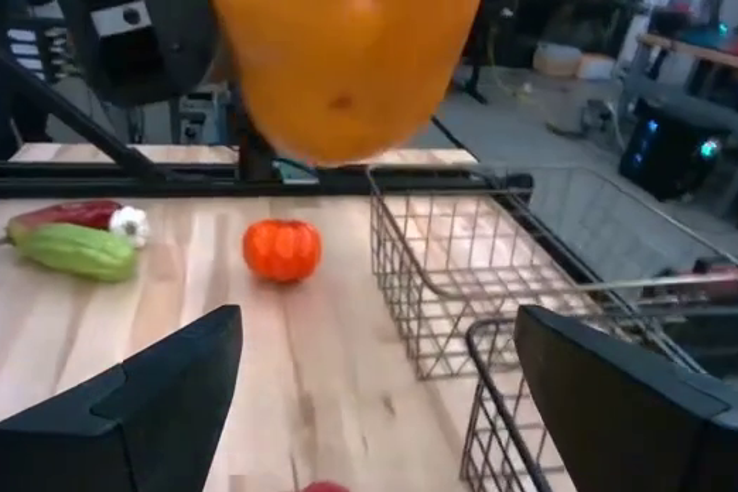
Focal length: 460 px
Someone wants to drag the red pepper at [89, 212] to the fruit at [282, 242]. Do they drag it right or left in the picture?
right
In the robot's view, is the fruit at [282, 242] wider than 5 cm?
yes
